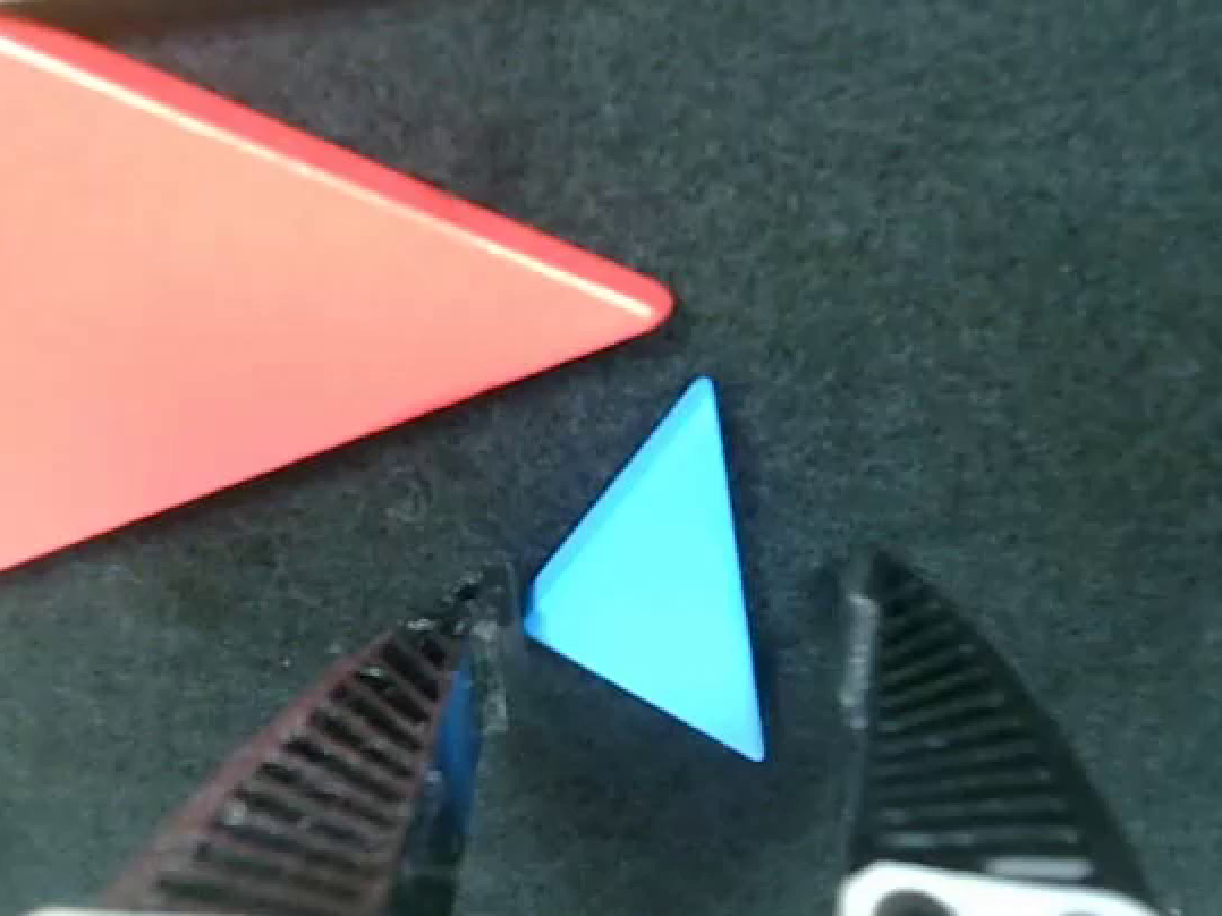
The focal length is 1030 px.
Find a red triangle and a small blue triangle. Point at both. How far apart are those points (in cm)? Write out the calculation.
Red triangle: pixel (173, 295), depth ≈ 10.5 cm
Small blue triangle: pixel (638, 597), depth ≈ 12.0 cm
Difference in the image plane ≈ 5.8 cm
Depth difference = 12.0 − 10.5 = 1.5 cm
Straight-line distance = √(difference in the image plane² + depth difference²) = √(5.8² + 1.5²) = 6.0 cm
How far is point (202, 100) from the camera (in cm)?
9.8
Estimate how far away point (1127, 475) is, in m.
0.111
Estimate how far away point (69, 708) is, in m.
0.135
